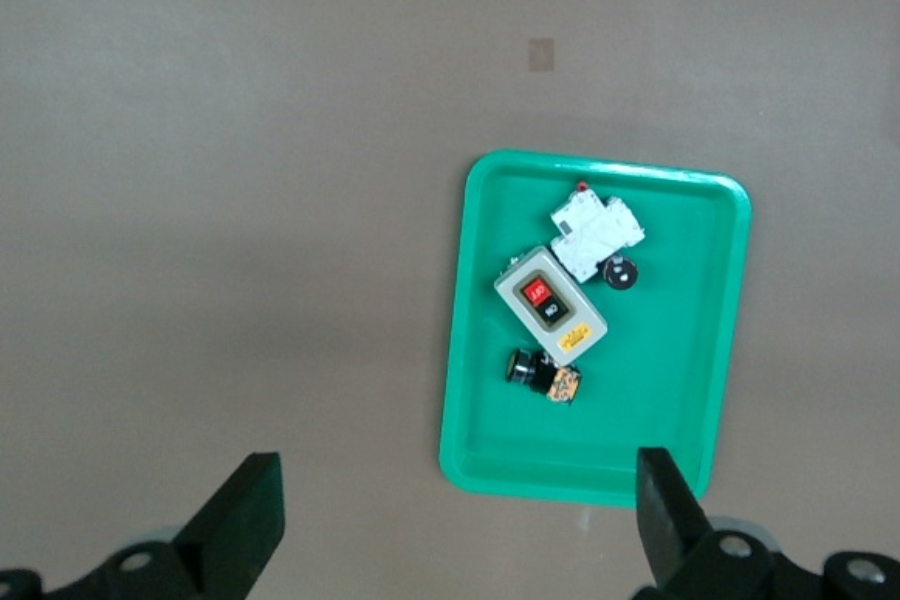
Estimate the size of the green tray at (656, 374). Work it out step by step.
Physical size ≈ 33.0 cm
Edges: (576, 501), (612, 163)
Size in the image = √((612 − 576)² + (501 − 163)²) = 340 px
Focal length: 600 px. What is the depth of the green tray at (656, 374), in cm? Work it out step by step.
Distance = focal length × physical size ÷ size in the image = 600 × 33.0 ÷ 340 = 58.2 cm
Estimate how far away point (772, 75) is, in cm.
55.7
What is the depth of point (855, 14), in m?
0.550
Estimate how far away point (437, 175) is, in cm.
56.9
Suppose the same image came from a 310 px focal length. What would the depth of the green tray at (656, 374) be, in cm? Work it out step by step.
Distance = focal length × physical size ÷ size in the image = 310 × 33.0 ÷ 340 = 30.1 cm
